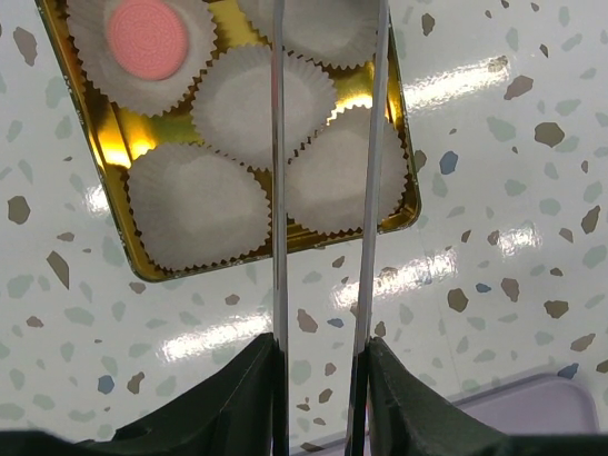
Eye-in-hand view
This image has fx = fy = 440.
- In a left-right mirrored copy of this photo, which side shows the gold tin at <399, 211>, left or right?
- Left.
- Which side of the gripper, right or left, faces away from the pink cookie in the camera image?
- Right.
